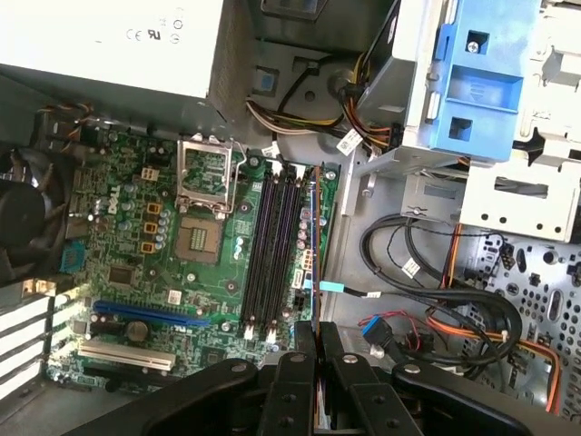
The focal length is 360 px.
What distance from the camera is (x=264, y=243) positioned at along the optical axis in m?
0.33

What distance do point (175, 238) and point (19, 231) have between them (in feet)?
0.40

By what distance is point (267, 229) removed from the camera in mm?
330

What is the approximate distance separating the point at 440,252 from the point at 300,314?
14.8 centimetres

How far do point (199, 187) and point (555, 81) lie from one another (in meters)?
0.27

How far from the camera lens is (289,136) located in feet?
1.11

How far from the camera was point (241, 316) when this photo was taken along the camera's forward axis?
1.095 ft

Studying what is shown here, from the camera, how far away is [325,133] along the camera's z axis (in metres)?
0.33

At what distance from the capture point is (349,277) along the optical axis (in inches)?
13.85

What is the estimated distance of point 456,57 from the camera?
17.6 cm

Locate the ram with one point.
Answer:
(314,237)

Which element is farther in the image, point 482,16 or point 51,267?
point 51,267

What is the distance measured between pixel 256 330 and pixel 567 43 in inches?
11.92

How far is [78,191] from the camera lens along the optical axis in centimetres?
33.4

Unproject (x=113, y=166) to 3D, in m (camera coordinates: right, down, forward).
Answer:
(-0.164, -0.051, 0.331)

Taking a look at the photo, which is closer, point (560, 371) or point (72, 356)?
point (560, 371)

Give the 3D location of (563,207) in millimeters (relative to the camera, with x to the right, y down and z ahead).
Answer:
(146, -8, 190)

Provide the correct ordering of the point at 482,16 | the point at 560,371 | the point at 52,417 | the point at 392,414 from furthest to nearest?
the point at 52,417 > the point at 560,371 > the point at 482,16 > the point at 392,414
